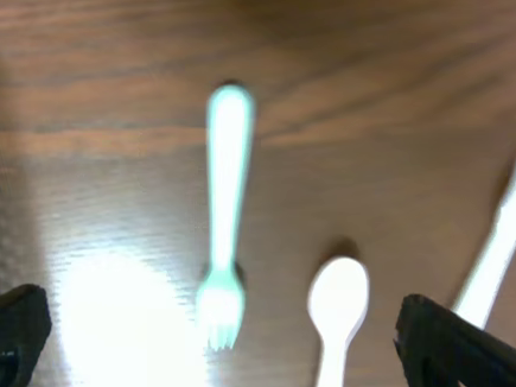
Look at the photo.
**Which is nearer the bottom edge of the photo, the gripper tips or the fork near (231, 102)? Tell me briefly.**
The gripper tips are nearer the bottom of the photo than the fork near (231, 102).

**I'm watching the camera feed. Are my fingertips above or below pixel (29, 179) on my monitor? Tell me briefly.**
In the picture, the fingertips are below pixel (29, 179).

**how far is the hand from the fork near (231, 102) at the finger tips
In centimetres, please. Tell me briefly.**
Looks like 14.3 cm.

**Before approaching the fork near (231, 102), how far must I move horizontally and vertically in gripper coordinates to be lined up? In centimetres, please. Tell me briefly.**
It's 0.6 cm right and 2.0 cm up.

